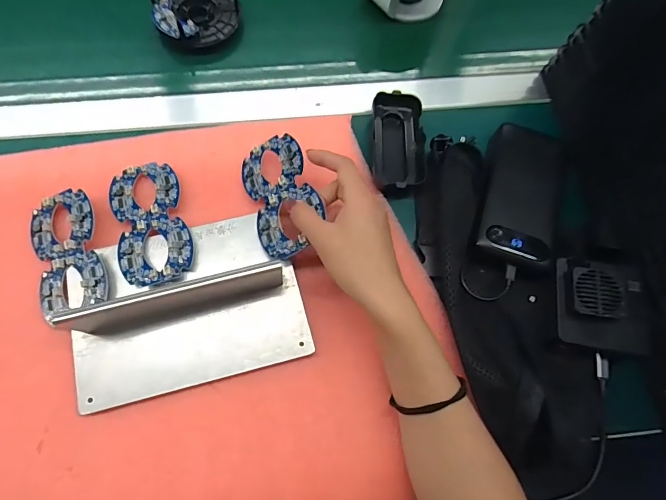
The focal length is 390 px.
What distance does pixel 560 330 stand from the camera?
14.04 inches

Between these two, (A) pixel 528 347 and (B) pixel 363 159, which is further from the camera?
(B) pixel 363 159

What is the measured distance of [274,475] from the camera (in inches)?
12.31

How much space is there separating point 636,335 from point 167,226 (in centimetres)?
41.3

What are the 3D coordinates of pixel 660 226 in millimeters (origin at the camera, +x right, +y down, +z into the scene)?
(278, -20, 365)

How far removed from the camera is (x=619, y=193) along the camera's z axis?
1.291 ft

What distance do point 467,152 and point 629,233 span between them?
159 mm

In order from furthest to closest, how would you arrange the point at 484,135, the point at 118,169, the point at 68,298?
1. the point at 484,135
2. the point at 118,169
3. the point at 68,298

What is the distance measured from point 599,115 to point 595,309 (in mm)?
197

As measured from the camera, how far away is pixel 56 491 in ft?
0.938

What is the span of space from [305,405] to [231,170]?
235 millimetres

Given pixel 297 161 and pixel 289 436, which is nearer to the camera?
pixel 289 436

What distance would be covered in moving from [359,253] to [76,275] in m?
0.250

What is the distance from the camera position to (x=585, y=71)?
0.431m

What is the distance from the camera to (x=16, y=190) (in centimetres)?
35.7

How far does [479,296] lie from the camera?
0.378 metres

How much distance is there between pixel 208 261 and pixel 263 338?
88mm

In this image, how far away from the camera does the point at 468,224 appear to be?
38.5 cm

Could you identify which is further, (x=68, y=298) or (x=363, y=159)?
(x=363, y=159)

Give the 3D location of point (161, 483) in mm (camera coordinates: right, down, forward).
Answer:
(-137, 185, 294)

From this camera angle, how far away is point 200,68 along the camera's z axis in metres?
0.458

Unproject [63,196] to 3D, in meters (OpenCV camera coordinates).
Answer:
(-0.256, -0.051, 0.341)

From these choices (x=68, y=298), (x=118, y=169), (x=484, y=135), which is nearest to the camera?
(x=68, y=298)
